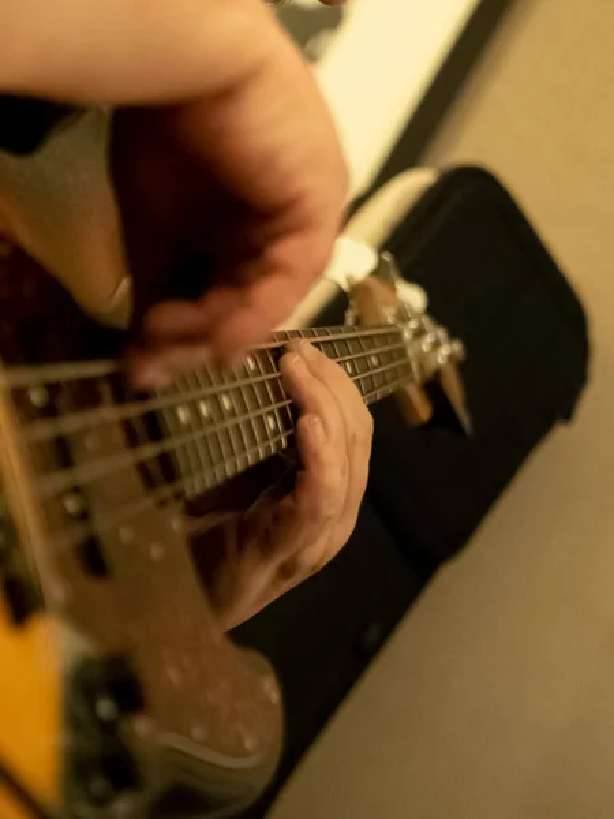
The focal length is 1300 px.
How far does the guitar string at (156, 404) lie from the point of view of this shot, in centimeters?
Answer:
92.8 cm
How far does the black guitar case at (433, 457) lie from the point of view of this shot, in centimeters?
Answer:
174.2 cm
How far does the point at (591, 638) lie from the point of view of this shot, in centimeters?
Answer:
206.1 cm
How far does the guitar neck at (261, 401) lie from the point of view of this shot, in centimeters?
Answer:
106.9 cm
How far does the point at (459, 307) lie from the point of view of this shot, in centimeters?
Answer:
181.1 cm
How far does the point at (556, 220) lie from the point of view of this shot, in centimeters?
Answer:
224.7 cm
